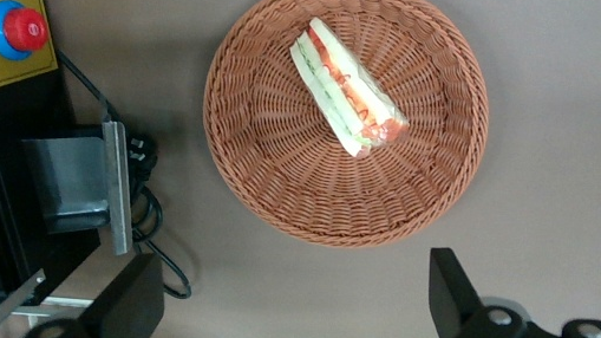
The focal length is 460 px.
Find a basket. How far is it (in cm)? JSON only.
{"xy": [279, 155], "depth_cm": 53.0}
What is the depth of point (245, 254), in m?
0.587
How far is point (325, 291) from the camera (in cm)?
59.7
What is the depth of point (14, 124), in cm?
45.4
